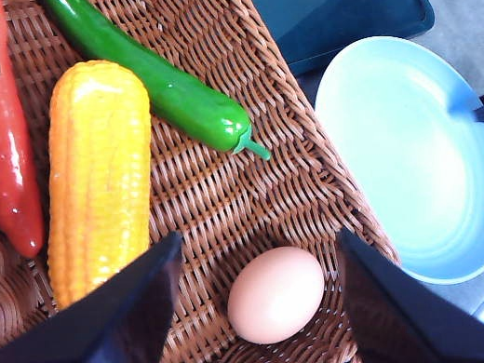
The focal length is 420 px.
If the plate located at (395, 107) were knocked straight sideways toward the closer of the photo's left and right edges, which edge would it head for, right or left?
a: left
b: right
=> b
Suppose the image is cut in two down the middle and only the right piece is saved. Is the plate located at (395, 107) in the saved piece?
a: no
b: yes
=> b
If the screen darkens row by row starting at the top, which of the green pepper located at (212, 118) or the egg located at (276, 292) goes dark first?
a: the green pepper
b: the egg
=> a
